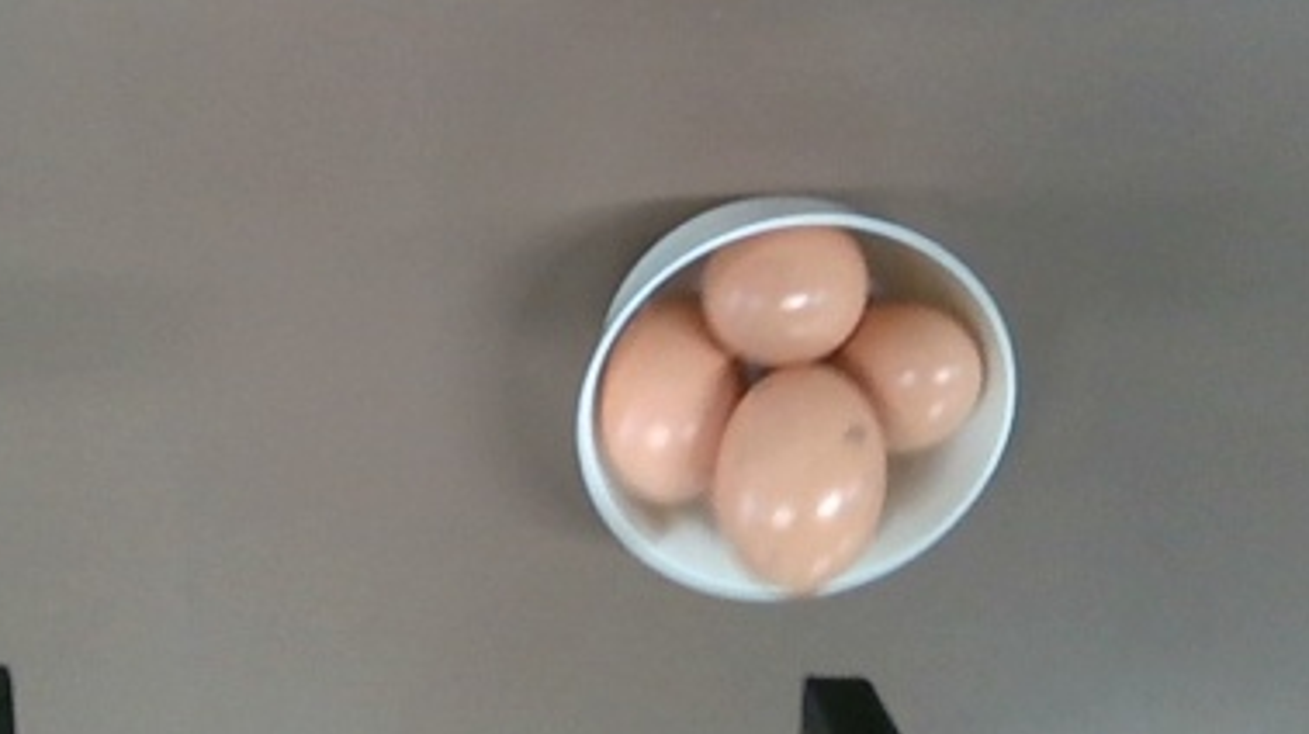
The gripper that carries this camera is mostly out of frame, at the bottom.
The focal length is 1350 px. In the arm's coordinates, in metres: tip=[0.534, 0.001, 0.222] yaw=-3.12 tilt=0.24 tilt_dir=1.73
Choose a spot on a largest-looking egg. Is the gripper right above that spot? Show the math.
Largest-looking egg: pixel (798, 469)
Spot straight below the gripper: (431, 149)
Error right in the picture ≈ 0.090 m
Error up in the picture ≈ -0.063 m
Picture right, in the arm's axes = (cos(yaw), sin(yaw)) = (cos(-3.12), sin(-3.12)) = (-1.000, -0.022)
Picture up, in the arm's axes = (-sin(yaw), cos(yaw)) = (0.022, -1.000)
Move = error right · picture right + error up · picture up = 0.090 · (-1.000, -0.022) + (-0.063) · (0.022, -1.000) = (-0.091, 0.061) m
Target = tip + move = (0.534, 0.001) + (-0.091, 0.061) = (0.443, 0.062) m
Distance to move = √((-0.091)² + 0.061²) = 0.110 m
Lined up (within 0.02 m)? 0.110 ≥ 0.02, so no
